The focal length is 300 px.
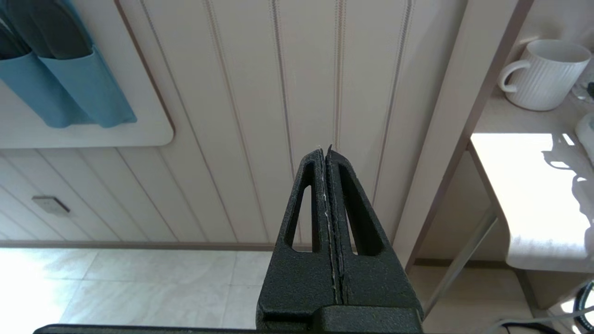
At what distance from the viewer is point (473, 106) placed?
437 mm

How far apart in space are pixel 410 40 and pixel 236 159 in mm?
480

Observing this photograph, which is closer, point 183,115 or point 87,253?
point 183,115

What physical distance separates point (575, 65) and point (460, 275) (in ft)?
2.783

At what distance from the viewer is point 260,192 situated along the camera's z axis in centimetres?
87.4

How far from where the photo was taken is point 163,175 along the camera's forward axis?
83.1 centimetres

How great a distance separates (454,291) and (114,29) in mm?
1213

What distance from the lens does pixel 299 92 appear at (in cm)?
63.5

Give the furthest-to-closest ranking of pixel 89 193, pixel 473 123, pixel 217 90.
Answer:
pixel 89 193 > pixel 217 90 > pixel 473 123

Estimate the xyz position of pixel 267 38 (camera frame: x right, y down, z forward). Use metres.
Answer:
(-0.055, -0.244, 0.557)

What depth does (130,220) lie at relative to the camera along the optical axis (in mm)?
996

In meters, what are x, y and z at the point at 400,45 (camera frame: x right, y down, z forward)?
(0.190, -0.232, 0.556)

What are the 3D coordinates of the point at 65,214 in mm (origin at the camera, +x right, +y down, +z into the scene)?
(-768, 141, 995)

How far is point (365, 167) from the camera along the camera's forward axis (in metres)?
0.785

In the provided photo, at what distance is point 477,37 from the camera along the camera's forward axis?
434 mm

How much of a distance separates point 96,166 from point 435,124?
85.3 centimetres

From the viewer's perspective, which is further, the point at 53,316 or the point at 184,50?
the point at 53,316

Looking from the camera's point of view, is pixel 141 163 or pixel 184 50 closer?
pixel 184 50

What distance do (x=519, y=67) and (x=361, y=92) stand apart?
267 mm

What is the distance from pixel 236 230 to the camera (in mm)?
1019

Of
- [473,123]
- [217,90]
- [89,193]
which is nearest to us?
[473,123]

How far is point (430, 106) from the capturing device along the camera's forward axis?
0.645 meters

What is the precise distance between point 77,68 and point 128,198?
1.523ft
